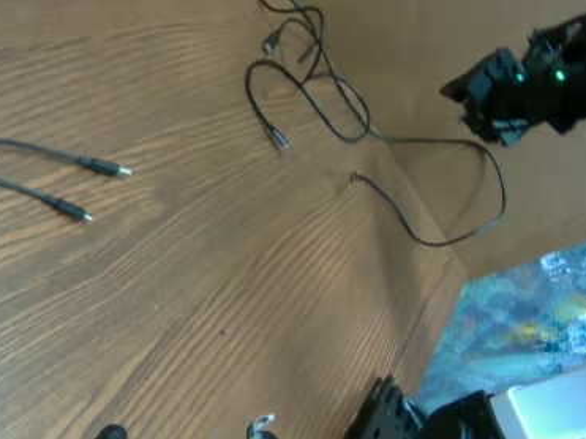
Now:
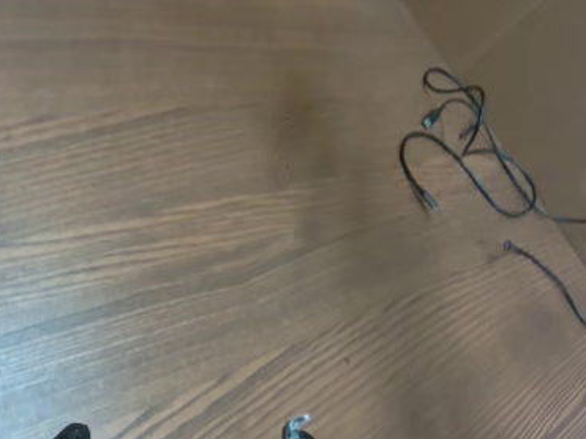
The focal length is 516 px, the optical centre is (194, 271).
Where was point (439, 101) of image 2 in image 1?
[278, 22]
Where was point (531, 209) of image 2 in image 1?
[366, 132]
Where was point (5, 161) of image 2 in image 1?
out of view
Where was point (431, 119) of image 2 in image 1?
[272, 43]
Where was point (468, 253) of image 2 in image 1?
[319, 188]
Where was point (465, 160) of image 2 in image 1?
[306, 86]
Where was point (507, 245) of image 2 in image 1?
[351, 174]
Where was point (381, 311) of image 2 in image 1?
[248, 270]
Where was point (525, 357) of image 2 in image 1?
[374, 285]
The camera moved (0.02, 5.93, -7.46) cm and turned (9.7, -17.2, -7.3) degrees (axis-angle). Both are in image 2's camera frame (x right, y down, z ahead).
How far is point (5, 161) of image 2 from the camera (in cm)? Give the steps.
Same point in image 1: out of view, so can't triangulate
Depth by eye ≈ 44.0 cm
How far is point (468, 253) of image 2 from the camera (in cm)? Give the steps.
Same point in image 1: (319, 188)
Lens distortion: small
With the camera's turn undone = (319, 188) rotated by (-9.7, 17.2, 7.3) degrees = (505, 301)
Parallax in y = 301 − 253 = 48 px
Pixels from centre = 301 − 271 = 30 px
Depth = (focal length × move down − pixels from centre × move ahead) / parallax = (516 × 5.93 − 30 × (-7.46)) / 48 = (3059.88 − (-223.8)) / 48 = 3283.68 / 48 = 68.4 cm
